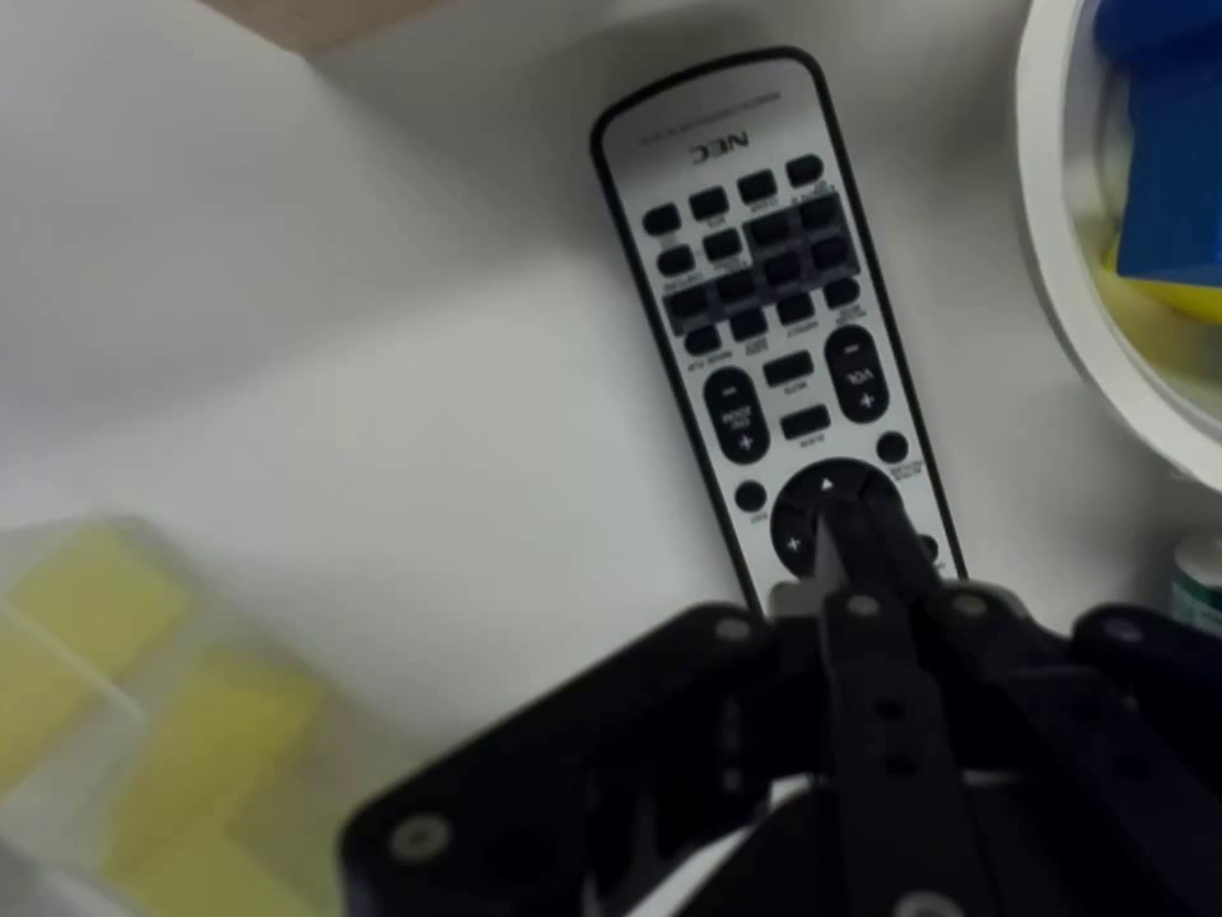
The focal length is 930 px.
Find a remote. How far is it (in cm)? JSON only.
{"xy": [718, 150], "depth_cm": 18.8}
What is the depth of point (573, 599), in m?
0.226
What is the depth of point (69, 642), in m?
0.169
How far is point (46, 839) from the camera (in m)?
0.111
